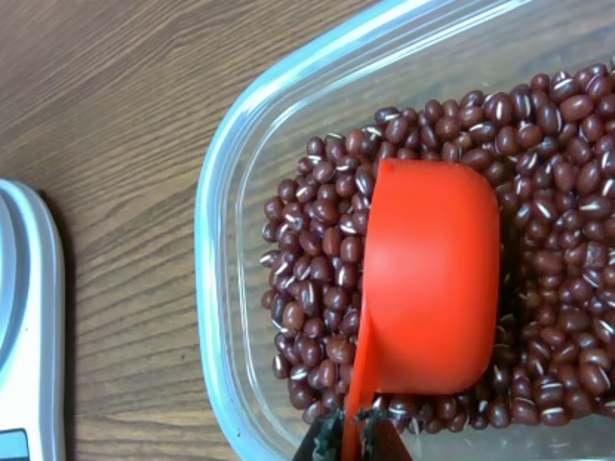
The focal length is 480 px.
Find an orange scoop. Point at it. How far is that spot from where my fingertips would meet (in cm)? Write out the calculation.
Where the fingertips would meet: at (364, 441), depth ≈ 9.5 cm
Orange scoop: at (433, 239), depth ≈ 10.5 cm
Ahead = object depth − fingertip depth = 10.5 − 9.5 = 1.0 cm
Right of the fingertips ≈ 1.5 cm
Down from the fingertips ≈ -4.0 cm
Total distance = √(ahead² + right² + down²) = √(1.0² + 1.5² + (-4.0)²) = 4.4 cm
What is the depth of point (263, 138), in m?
0.137
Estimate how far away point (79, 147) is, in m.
0.310
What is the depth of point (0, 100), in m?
0.374
